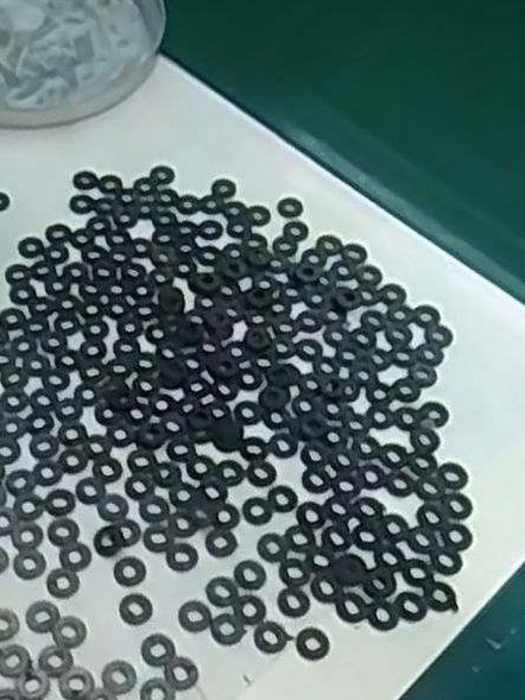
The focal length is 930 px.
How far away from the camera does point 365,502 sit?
0.329m

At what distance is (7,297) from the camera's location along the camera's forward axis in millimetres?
362

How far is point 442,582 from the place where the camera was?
1.027ft

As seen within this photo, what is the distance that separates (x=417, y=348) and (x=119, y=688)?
17.7 cm

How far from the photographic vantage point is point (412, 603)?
0.308 metres

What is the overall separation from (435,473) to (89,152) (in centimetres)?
20.2

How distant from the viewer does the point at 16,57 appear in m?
0.452

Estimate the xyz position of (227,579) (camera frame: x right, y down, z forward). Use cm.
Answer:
(-1.2, 7.6, 30.4)

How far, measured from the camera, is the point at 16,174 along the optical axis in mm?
401

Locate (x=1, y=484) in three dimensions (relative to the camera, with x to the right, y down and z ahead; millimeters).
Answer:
(-91, 47, 312)

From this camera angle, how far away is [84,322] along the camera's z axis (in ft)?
1.186

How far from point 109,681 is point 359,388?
0.479 feet

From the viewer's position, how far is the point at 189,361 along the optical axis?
0.355m

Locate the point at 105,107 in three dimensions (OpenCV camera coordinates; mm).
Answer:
(-74, -110, 437)

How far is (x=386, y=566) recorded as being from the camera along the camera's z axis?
0.315m
